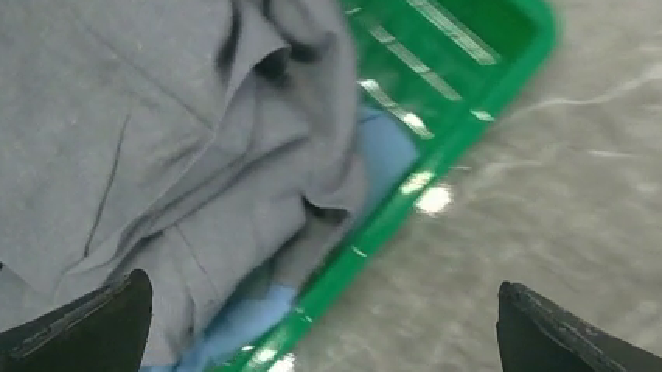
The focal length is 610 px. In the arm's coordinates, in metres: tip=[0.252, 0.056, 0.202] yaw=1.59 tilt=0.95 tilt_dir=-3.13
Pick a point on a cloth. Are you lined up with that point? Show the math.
Cloth: at (111, 92)
Going straight down, the gripper lands at: (332, 278)
Offset right in the image: about -0.085 m
Offset up in the image: about 0.071 m
Image right, in the arm's axes = (cos(yaw), sin(yaw)) = (cos(1.59), sin(1.59)) = (-0.019, 1.000)
Image up, in the arm's axes = (-sin(yaw), cos(yaw)) = (-1.000, -0.019)
Move = offset right * image right + offset up * image up = -0.085 * (-0.019, 1.000) + 0.071 * (-1.000, -0.019) = (-0.069, -0.086) m
New position = tip + move = (0.252, 0.056) + (-0.069, -0.086) = (0.183, -0.030) m
Distance to move = sqrt((-0.069)^2 + (-0.086)^2) = 0.110 m
Lined up (within 0.02 m)? 0.110 >= 0.02, so no
